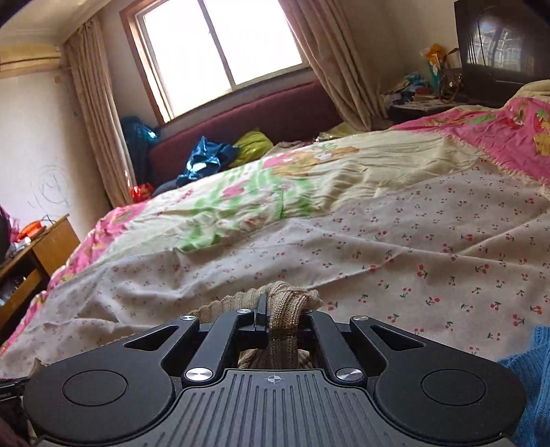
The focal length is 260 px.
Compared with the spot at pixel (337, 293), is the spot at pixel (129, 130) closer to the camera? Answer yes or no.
no
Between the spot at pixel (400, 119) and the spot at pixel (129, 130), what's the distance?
224 centimeters
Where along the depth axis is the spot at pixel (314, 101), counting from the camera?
176 centimeters
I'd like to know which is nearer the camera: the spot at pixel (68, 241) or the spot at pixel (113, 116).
the spot at pixel (68, 241)
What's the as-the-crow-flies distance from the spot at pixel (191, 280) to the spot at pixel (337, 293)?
25 centimeters
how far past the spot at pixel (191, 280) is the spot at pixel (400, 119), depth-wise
89 centimeters
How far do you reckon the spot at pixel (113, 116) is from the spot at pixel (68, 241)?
130 centimeters
